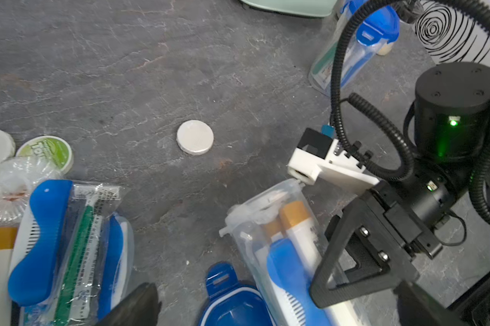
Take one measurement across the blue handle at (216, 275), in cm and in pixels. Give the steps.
Physical span: about 2.9 cm
Edge pixels: (211, 267), (226, 291)
Apparent span = sqrt((226 - 211)^2 + (291 - 267)^2) = 28 px
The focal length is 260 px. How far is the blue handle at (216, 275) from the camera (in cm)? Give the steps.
Depth = focal length * physical span / apparent span = 260 * 2.9 / 28 = 26.9 cm
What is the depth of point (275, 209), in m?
0.226
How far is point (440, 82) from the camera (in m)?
0.210
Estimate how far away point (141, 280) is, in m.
0.257
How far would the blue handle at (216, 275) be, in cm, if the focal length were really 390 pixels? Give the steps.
Depth = focal length * physical span / apparent span = 390 * 2.9 / 28 = 40.4 cm
